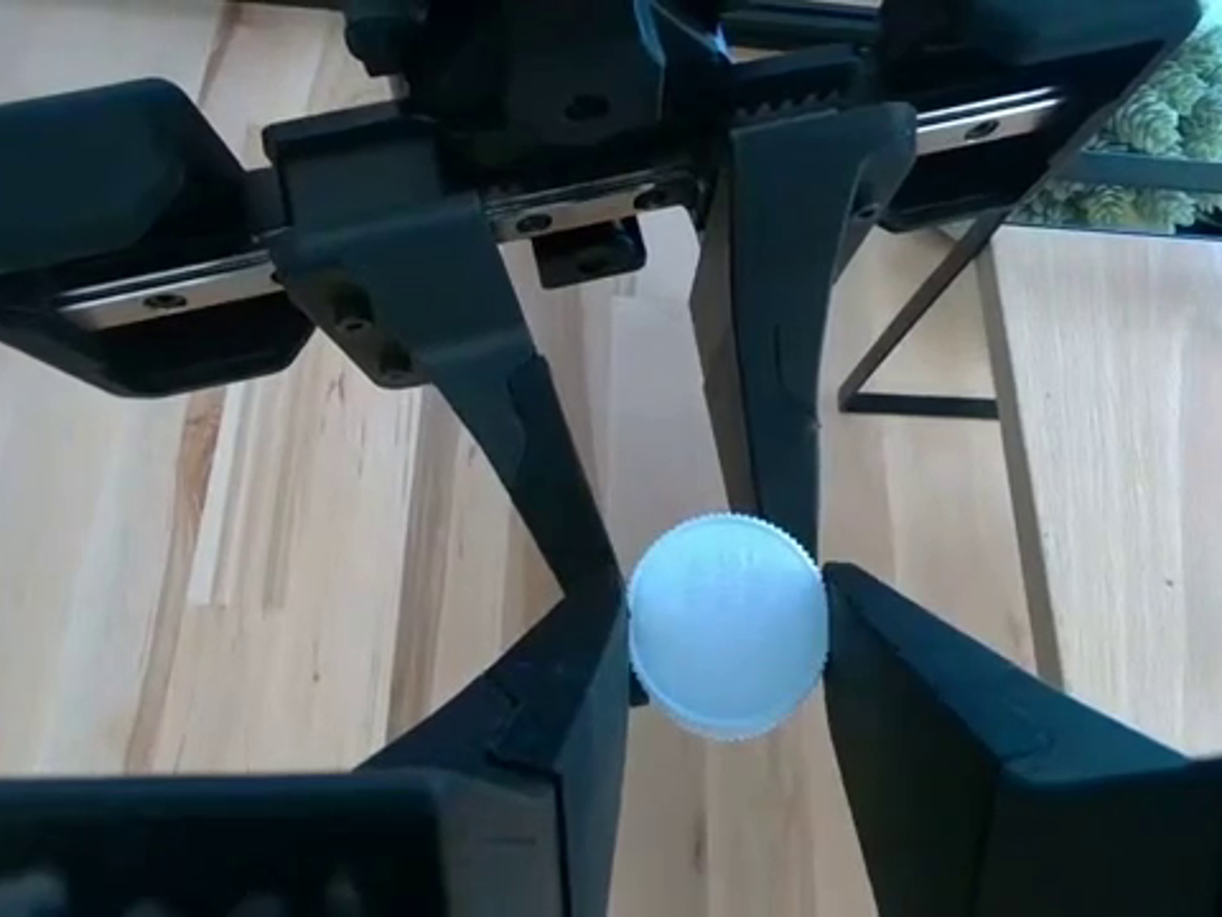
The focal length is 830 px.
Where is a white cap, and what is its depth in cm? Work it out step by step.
Pixel: (726, 589)
Opposite edges: (726, 515), (726, 739)
Span in the image = 739 − 515 = 224 px
Real span ≈ 2.7 cm
Distance from the camera = focal length × real span / span in the image = 830 × 2.7 / 224 = 10.0 cm
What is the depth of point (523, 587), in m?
0.358
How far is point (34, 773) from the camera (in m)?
0.311
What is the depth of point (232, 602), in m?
0.342
